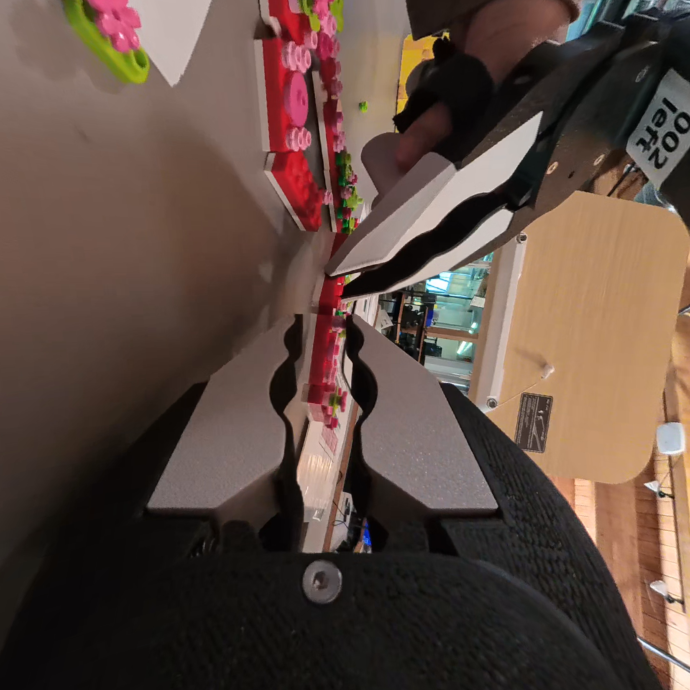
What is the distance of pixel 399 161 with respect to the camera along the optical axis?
0.519 feet

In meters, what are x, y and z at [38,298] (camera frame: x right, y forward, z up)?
(-0.056, 0.058, 0.009)

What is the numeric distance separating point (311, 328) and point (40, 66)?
178mm

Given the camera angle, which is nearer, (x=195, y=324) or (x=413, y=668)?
(x=413, y=668)

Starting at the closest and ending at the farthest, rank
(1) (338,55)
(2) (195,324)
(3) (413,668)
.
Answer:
(3) (413,668) → (2) (195,324) → (1) (338,55)

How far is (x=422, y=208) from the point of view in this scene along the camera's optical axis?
0.140m

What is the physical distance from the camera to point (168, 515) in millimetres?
61

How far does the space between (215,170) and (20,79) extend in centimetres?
5.4

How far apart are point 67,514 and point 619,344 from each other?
21.09 inches

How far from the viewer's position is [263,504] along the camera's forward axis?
69 mm

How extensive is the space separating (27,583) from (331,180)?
20.5 cm

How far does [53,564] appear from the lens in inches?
2.07

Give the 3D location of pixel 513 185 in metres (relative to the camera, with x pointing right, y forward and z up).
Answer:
(0.085, 0.178, 0.082)

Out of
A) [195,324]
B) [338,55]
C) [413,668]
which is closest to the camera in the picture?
[413,668]

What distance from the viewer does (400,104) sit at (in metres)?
0.432

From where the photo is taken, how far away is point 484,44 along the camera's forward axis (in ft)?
0.518

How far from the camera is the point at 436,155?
0.447 feet

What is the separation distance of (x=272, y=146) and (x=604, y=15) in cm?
761.1

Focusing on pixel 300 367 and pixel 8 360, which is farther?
pixel 300 367

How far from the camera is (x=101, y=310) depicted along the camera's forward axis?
0.071 metres

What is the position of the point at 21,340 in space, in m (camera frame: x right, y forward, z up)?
(-0.058, 0.057, 0.001)
